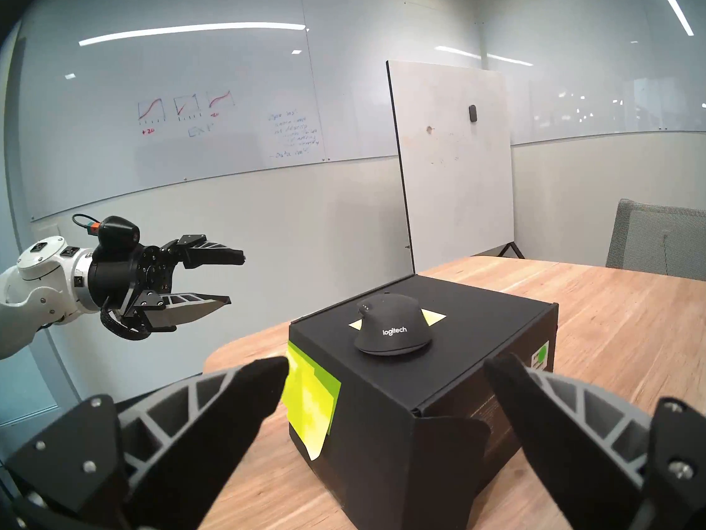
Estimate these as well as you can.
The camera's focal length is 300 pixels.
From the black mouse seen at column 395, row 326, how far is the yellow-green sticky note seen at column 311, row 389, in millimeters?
Around 124 millimeters.
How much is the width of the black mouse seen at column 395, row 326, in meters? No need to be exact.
0.06 meters, roughly.
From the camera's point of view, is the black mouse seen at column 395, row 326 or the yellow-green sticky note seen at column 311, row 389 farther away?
The yellow-green sticky note, by depth.
